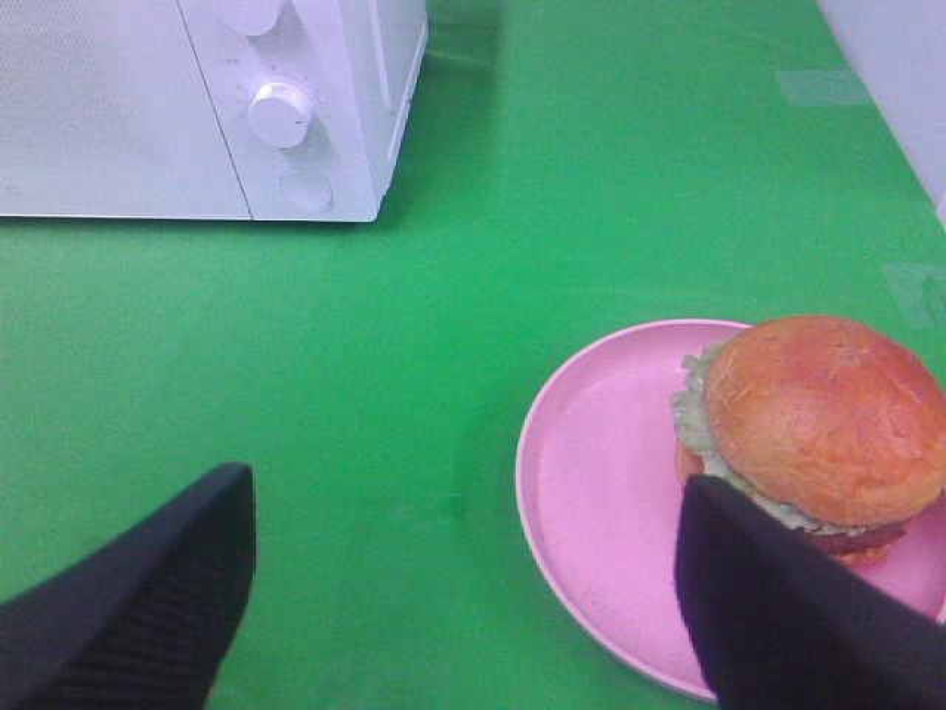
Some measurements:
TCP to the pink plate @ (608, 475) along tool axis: 0.234 metres
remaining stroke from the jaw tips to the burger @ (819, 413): 0.155 metres
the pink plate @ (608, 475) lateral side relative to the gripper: Right
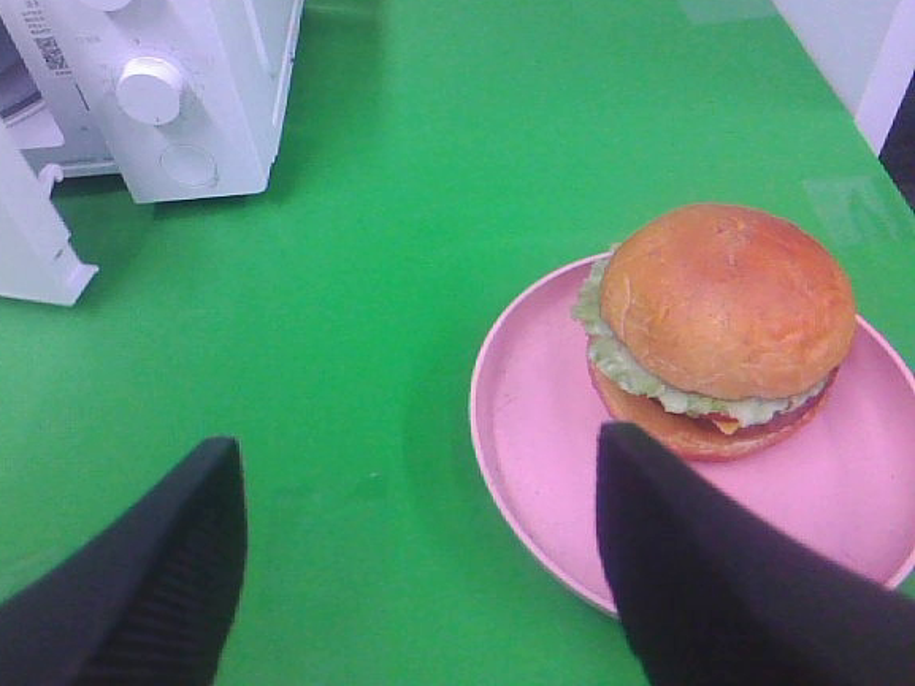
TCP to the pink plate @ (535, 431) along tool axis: 0.247 metres
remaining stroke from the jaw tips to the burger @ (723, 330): 0.199 metres
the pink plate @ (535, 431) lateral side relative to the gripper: Right
